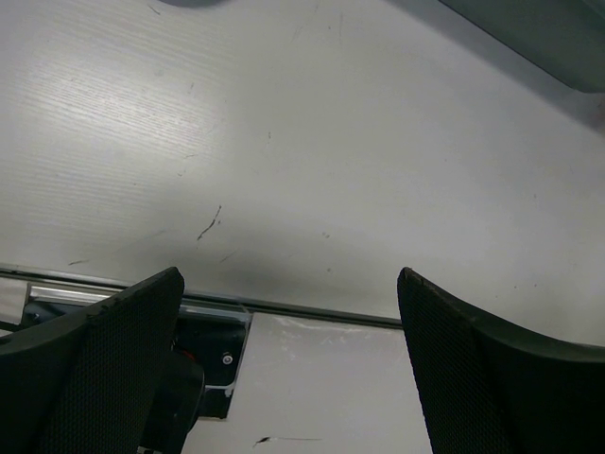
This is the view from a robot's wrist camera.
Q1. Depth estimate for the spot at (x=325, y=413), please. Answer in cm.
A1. 44.2 centimeters, roughly.

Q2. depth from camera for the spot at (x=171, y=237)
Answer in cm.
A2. About 35.2 centimeters from the camera.

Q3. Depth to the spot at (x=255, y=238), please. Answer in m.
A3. That's 0.378 meters.

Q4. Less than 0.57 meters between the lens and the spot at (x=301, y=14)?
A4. Yes.

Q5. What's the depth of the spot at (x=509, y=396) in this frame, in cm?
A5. Close to 6.7 centimeters.

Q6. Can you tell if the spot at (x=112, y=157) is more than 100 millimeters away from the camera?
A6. Yes.

